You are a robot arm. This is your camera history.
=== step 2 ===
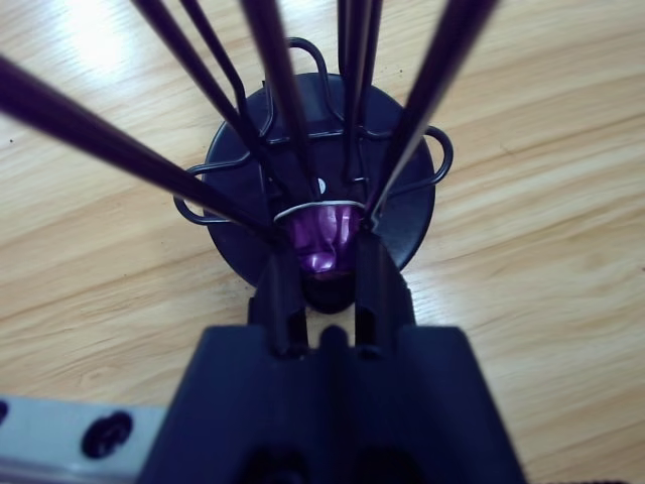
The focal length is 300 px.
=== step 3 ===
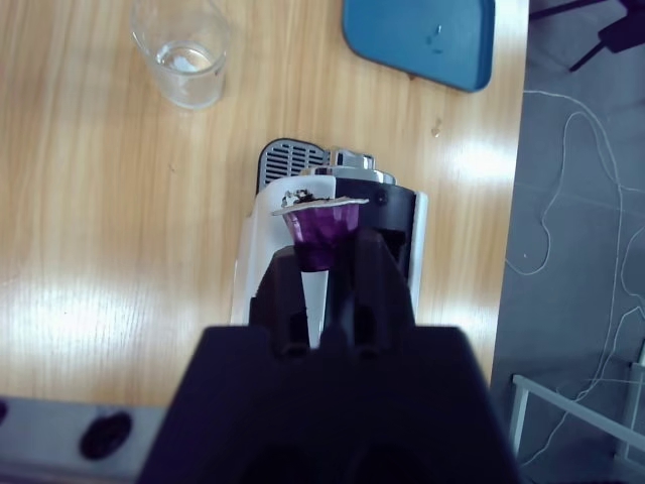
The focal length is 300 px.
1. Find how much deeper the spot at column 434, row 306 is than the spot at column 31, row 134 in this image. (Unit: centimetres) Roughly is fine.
18
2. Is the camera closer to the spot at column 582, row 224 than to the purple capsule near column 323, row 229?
no
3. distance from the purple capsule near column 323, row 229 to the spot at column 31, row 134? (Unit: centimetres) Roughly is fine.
33
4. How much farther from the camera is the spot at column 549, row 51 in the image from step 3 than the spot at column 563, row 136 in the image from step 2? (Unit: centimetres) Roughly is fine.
140
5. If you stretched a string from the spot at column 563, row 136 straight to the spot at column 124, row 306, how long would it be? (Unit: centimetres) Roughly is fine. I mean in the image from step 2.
24
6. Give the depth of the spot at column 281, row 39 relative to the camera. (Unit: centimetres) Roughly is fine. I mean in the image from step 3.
34
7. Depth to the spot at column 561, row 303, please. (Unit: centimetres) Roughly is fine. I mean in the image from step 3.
171
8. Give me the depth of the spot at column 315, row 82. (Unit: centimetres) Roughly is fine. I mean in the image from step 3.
36
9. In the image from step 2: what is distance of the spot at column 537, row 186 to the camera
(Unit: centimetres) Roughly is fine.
15
